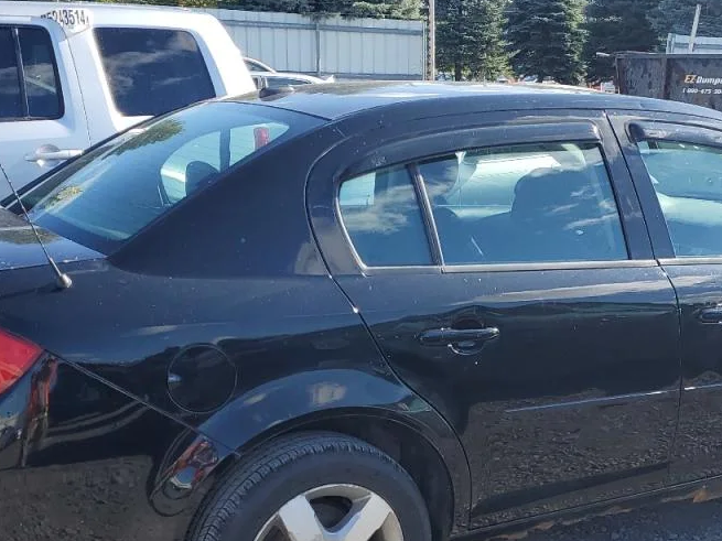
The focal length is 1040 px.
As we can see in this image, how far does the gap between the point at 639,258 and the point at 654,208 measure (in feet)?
0.67

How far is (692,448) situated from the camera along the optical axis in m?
3.51

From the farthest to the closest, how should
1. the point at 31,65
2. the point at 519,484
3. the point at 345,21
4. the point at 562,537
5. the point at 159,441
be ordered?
the point at 345,21, the point at 31,65, the point at 562,537, the point at 519,484, the point at 159,441

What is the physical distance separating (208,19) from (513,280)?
13.0 feet

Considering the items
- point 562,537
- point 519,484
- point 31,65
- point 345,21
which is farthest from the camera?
point 345,21

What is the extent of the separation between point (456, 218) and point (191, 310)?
91 cm

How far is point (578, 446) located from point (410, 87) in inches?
53.9

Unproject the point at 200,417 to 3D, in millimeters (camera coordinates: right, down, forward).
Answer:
(-420, 385, 2707)

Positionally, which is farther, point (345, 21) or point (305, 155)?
point (345, 21)

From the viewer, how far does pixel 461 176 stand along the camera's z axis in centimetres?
324

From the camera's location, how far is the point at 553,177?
3424 mm

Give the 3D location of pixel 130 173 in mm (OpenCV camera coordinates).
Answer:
(-748, -311, 3449)

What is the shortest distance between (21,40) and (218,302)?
12.0 ft

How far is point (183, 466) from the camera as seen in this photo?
2688mm

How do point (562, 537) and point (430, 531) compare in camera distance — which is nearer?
point (430, 531)

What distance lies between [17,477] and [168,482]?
14.6 inches

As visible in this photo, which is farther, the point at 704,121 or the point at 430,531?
the point at 704,121

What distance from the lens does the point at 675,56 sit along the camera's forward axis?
25.1 ft

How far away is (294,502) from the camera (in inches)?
109

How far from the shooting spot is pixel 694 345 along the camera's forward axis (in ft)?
11.2

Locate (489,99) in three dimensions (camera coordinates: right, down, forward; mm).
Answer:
(421, -552, 3414)

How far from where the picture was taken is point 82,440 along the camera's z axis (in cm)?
261

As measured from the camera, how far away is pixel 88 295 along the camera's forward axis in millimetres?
2694
